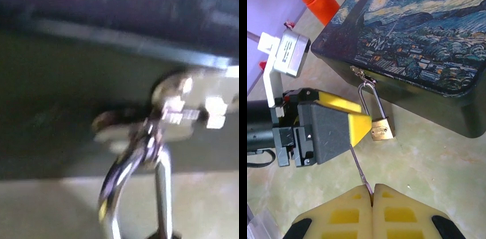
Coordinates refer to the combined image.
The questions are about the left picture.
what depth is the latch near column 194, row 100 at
62 millimeters
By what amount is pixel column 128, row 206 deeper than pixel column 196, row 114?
66 millimeters
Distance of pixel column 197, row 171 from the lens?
154 millimeters
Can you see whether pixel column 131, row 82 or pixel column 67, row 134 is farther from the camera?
pixel column 67, row 134
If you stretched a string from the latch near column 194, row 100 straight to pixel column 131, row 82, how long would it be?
13 millimeters
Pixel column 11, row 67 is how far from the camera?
47 millimeters
